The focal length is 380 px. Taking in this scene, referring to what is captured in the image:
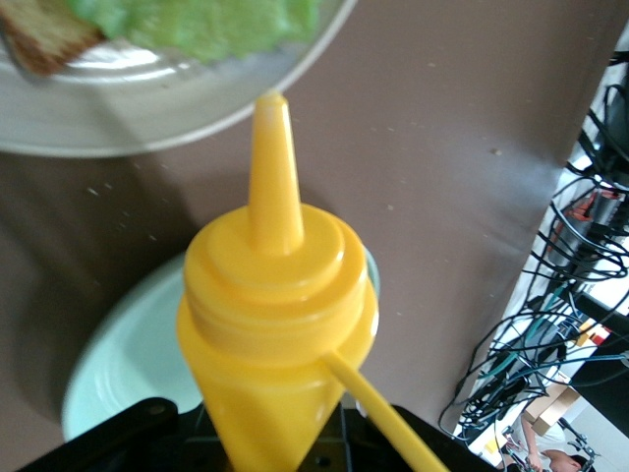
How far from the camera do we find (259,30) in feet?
0.412

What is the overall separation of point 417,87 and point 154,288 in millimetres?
188

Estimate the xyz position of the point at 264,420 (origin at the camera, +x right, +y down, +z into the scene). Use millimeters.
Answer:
(-13, 47, 97)

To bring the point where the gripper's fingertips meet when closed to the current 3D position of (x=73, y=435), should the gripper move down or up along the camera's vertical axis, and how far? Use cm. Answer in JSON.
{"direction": "down", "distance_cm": 3.6}

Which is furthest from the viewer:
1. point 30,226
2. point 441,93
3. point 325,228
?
point 441,93

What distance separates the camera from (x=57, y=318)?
17.2cm

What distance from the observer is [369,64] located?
0.665ft

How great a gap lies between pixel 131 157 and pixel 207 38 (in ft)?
0.203

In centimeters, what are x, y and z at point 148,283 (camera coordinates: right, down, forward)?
(-7.2, 2.0, 16.3)

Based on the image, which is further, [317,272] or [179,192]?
[179,192]

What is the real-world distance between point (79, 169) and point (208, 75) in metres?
0.063

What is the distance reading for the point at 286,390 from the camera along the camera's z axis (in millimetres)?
100

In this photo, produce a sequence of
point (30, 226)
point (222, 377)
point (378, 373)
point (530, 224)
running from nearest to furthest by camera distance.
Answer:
1. point (222, 377)
2. point (30, 226)
3. point (378, 373)
4. point (530, 224)

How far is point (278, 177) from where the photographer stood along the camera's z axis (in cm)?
11.4

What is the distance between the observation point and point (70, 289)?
0.552ft

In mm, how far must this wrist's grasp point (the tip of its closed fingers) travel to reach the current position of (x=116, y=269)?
95

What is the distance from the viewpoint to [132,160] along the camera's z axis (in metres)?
0.157

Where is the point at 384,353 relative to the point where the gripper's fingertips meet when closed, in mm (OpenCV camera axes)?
(86, 69, 258)

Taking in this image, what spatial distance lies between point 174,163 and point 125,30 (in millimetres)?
63

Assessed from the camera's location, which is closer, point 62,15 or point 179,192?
point 62,15

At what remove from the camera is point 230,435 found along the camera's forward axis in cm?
9.3

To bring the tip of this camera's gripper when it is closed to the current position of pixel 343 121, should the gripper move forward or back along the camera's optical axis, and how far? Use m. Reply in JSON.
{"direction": "forward", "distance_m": 0.050}

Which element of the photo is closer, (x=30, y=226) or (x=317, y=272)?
(x=317, y=272)

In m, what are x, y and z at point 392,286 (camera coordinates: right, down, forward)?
(0.070, 0.045, 0.350)

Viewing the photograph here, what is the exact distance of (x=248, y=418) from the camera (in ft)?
0.320

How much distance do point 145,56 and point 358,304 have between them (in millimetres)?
115

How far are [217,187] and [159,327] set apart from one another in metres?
0.083
